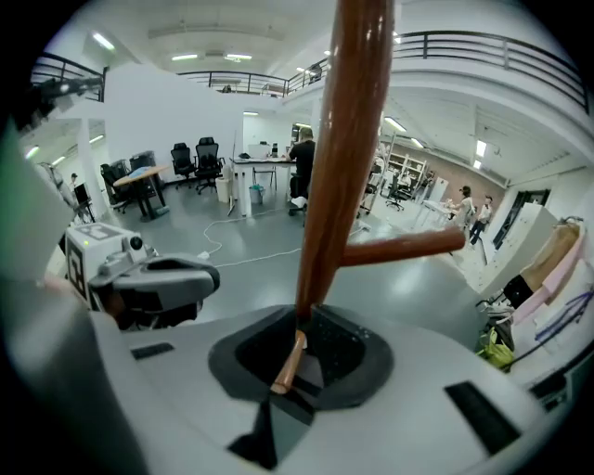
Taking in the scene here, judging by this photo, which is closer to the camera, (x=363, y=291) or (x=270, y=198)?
(x=363, y=291)

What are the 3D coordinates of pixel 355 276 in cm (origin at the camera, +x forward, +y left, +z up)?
(142.1, -59.3, -44.5)

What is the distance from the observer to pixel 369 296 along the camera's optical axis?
1.24m

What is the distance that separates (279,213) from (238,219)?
0.68 meters

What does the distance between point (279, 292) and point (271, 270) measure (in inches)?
10.31

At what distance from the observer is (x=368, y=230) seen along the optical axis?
223.1cm

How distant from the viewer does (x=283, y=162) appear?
192.2 cm

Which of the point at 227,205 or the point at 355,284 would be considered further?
the point at 227,205

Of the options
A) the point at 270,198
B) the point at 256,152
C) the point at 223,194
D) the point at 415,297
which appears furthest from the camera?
the point at 270,198

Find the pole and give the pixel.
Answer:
(343, 139)

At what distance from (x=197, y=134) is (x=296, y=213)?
3.77m

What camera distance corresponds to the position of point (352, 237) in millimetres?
1955

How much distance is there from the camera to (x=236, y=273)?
1.26 meters

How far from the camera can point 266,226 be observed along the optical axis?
196.9 centimetres

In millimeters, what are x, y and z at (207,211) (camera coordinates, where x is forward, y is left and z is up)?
(2134, 1614, 427)

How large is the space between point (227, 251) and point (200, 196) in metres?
2.03

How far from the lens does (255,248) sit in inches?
62.18

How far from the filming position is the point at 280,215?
2292mm
